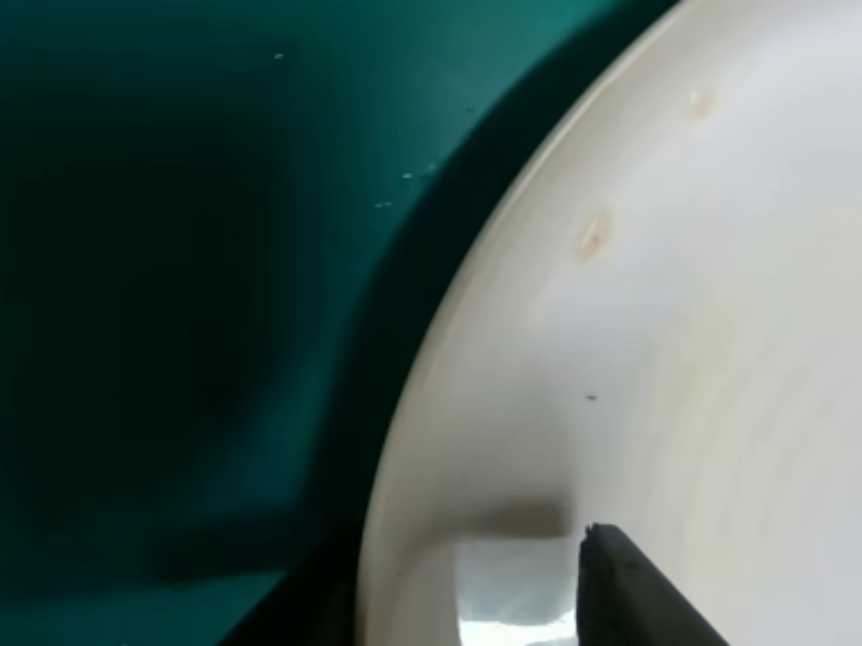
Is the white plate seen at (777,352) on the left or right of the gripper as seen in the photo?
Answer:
right
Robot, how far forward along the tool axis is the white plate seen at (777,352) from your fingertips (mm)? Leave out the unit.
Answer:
21
